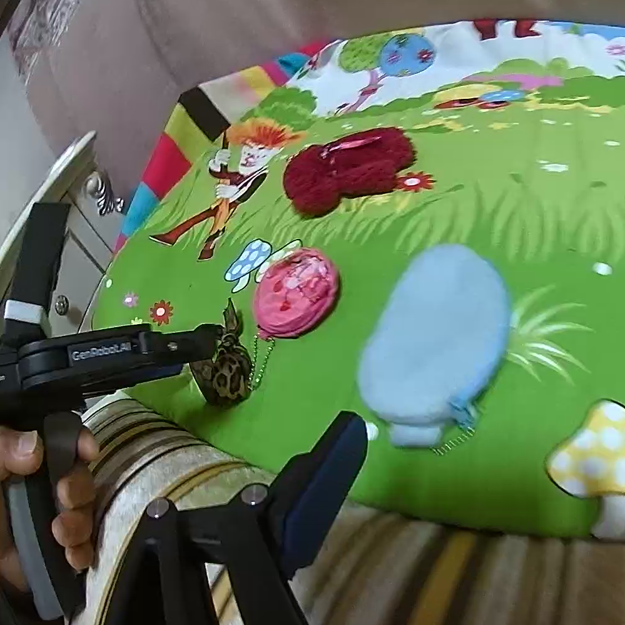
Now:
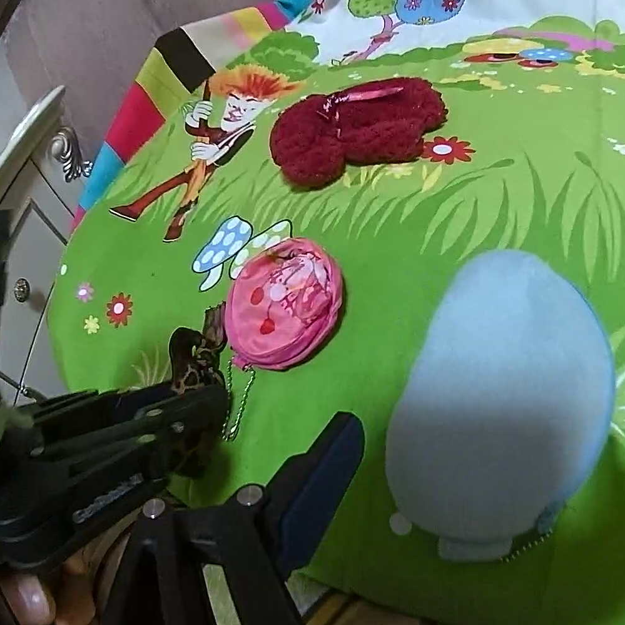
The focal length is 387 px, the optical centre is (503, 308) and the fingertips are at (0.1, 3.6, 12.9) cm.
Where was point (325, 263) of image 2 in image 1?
[326, 263]
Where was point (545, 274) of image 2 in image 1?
[469, 255]
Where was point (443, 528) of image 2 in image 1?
[392, 417]
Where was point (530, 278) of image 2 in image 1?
[459, 259]
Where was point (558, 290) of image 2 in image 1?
[477, 265]
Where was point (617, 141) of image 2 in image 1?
[547, 162]
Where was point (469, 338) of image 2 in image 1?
[412, 300]
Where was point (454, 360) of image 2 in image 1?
[401, 315]
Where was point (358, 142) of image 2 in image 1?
[349, 180]
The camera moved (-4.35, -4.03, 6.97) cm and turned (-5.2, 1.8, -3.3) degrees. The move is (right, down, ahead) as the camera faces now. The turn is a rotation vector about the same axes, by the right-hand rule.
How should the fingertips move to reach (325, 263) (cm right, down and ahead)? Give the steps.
In image 1: (326, 263)
Lens distortion: too large to triangulate
Estimated depth ≈ 17.5 cm
Right of the camera ≈ -8.7 cm
Down from the camera ≈ -2.2 cm
From the fingertips = (right, down, depth) - fingertips = (-8.7, -2.2, 17.5) - (0.1, 3.6, 12.9) = (-8.8, -5.8, 4.6) cm
Would closing now pinch that exact spot? no
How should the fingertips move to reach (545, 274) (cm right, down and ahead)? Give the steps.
In image 1: (469, 255)
Lens distortion: small
Without the rotation = (469, 255) rotated by (5.2, -1.8, 3.3) degrees = (460, 216)
Parallax in x = 460 - 545 = -85 px
Pixels from centre = 460 - 503 = -43 px
Depth = (focal length * move right - pixels from centre * move ahead) / parallax = (387 * (-4.35) - (-43) * 6.97) / (-85) = (-1683.45 - (-299.71)) / (-85) = -1383.74 / (-85) = 16.3 cm
Right of the camera = (x - centre x) * depth / focal length = (545 - 503) * 16.3 / 387 = 1.8 cm
Down from the camera = (y - centre y) * depth / focal length = (274 - 308) * 16.3 / 387 = -1.4 cm
From the fingertips = (right, down, depth) - fingertips = (1.8, -1.4, 16.3) - (0.1, 3.6, 12.9) = (1.7, -5.0, 3.4) cm
Would closing now pinch that exact spot? no
